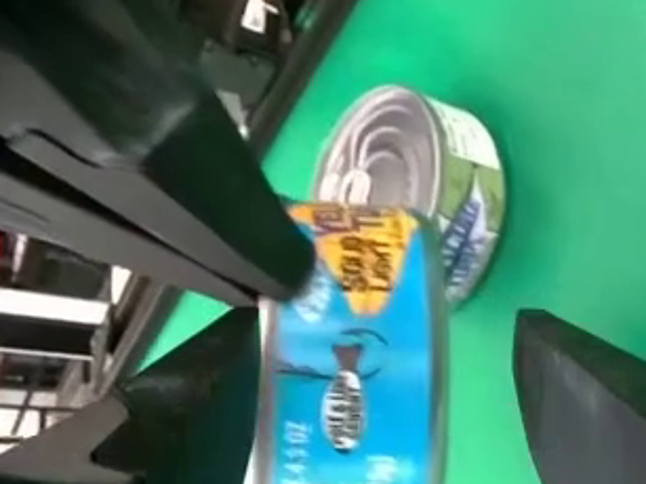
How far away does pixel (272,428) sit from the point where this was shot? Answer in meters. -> Close to 0.106 m.
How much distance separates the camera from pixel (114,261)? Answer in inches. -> Roughly 4.7 in.
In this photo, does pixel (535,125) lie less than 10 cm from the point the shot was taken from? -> No
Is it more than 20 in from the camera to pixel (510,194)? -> No
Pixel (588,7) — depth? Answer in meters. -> 0.211 m.
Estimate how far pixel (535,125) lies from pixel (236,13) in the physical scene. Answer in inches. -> Roughly 9.1 in in a straight line.
